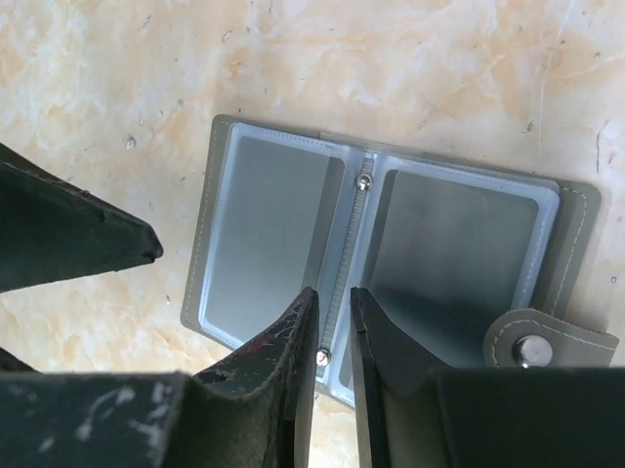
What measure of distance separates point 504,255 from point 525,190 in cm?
2.2

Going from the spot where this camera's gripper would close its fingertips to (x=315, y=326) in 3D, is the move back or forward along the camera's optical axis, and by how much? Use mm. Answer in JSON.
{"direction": "back", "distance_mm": 19}

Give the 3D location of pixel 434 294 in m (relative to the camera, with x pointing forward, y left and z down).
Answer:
(0.145, -0.043, 0.021)

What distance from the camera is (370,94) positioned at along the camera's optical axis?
16.2 cm

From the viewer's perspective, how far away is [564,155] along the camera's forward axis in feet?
0.412

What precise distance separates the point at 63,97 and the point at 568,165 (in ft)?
0.950

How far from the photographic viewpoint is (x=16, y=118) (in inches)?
12.31

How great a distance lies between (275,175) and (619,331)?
0.445 ft

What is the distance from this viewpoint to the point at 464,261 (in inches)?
5.44

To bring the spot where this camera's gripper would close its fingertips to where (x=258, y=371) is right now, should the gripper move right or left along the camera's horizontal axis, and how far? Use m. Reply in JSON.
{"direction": "left", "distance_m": 0.018}

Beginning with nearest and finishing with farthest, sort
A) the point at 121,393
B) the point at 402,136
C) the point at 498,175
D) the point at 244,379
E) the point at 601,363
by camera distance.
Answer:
the point at 121,393, the point at 244,379, the point at 601,363, the point at 498,175, the point at 402,136

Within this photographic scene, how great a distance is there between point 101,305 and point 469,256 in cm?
22.3

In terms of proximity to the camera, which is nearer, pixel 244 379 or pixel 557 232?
pixel 244 379

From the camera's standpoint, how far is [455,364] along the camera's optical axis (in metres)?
0.142

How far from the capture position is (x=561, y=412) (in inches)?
1.21

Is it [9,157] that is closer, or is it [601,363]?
[601,363]

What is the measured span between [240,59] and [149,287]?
0.425ft

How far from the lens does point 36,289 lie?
30.6cm

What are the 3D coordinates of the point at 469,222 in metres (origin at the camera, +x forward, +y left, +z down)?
(0.137, -0.052, -0.004)

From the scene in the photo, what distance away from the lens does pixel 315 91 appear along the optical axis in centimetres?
17.6

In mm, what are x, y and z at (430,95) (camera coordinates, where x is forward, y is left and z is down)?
(149, -42, -50)

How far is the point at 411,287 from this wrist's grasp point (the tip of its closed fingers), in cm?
2.7

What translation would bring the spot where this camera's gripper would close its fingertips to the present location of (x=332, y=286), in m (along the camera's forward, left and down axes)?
(0.020, 0.000, -0.001)

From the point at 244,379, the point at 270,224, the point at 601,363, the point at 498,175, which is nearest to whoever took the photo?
the point at 244,379

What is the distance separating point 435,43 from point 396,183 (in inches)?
2.04

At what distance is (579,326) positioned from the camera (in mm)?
120

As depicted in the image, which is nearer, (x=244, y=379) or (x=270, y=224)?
(x=244, y=379)
